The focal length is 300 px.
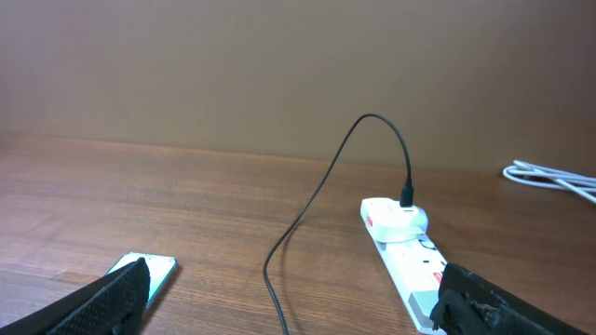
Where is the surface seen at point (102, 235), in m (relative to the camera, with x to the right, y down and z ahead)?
(-0.254, 0.092, 0.396)

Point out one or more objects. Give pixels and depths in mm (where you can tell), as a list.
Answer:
- socket [409,261]: 331 mm
- cable [312,201]

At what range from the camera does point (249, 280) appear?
33.3 centimetres

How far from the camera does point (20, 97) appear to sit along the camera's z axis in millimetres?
692

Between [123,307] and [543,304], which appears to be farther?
[543,304]

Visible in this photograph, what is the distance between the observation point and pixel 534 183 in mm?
551

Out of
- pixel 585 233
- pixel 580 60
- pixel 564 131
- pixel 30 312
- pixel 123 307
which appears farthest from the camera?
pixel 564 131

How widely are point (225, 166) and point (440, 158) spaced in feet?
1.42

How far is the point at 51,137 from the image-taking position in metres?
0.71

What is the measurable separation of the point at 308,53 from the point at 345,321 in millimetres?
448

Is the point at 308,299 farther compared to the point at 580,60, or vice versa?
the point at 580,60

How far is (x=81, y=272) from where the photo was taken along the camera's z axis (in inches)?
13.28

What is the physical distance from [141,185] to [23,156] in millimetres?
311

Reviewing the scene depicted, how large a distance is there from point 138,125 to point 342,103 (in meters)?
0.46

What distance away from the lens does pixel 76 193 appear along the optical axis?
49.2cm

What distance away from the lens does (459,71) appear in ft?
1.75

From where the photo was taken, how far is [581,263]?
370 millimetres

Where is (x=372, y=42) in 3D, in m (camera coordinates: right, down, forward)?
(0.136, -0.221, 0.534)
